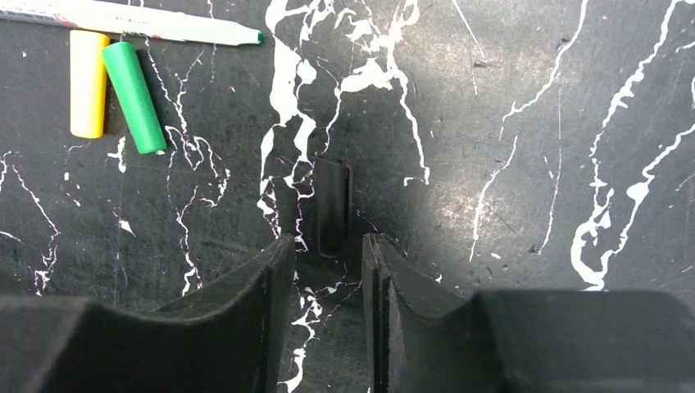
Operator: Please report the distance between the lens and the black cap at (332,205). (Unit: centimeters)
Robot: 14.8 cm
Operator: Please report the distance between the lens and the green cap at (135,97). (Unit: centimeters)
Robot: 13.8 cm
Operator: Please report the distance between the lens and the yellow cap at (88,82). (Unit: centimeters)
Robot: 13.8 cm
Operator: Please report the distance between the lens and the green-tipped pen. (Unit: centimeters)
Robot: 13.1 cm
